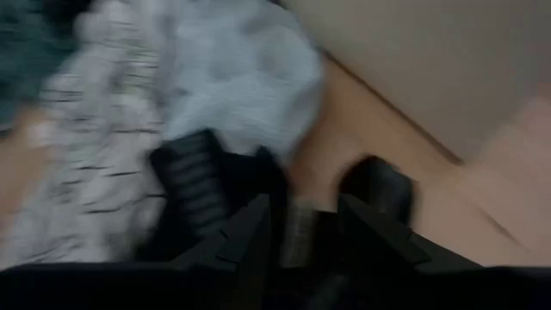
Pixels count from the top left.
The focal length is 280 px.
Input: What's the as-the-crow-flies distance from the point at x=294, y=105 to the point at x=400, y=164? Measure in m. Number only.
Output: 0.116
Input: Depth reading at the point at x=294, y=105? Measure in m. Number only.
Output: 0.221
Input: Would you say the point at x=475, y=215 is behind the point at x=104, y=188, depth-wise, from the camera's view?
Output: Yes.
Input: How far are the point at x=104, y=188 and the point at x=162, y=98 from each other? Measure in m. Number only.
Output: 0.091
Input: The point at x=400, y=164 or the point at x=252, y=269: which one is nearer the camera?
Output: point at x=252, y=269
